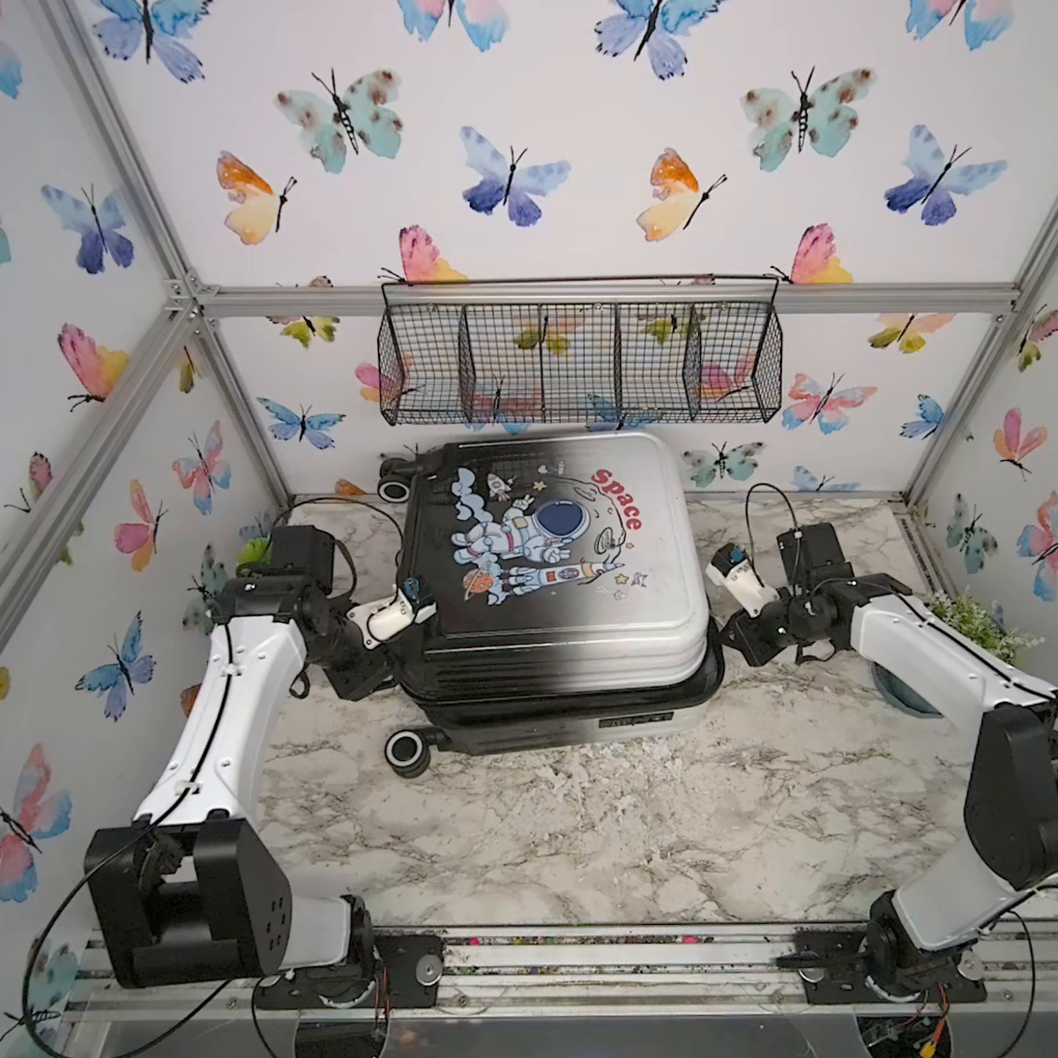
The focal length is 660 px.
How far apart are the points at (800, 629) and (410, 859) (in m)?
0.556
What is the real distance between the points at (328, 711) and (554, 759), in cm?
33.6
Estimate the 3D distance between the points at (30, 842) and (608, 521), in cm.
73.8
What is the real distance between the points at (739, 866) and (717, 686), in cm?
22.2
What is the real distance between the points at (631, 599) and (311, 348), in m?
0.652
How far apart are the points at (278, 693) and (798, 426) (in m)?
0.958
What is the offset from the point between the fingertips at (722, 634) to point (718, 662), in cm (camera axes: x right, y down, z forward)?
-1.1, 3.5, -2.8
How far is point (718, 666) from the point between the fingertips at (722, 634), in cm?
5.4
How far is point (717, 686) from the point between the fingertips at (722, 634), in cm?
8.5
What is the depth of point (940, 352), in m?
1.031
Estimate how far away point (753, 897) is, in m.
0.809
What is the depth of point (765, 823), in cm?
86.2
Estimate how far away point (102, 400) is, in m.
0.800
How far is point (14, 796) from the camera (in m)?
0.684
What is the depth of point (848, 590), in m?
0.660
